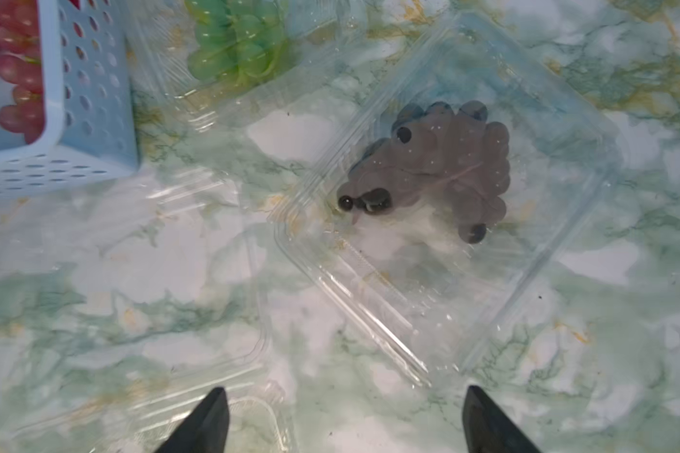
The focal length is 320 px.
Prompt: If rows were numbered upward starting from the bottom edge, which of the dark grapes located at 432,172 or the green grapes located at 232,26 would be in a lower-numbered row?
Response: The dark grapes

Prompt: Would nudging the green grapes located at 232,26 a little to the right in the camera's view make the gap between the green grapes located at 232,26 and the gripper smaller or larger?
Response: Smaller

Prompt: Answer true or false: the green grapes located at 232,26 is to the left of the dark grapes located at 432,172.
Response: True

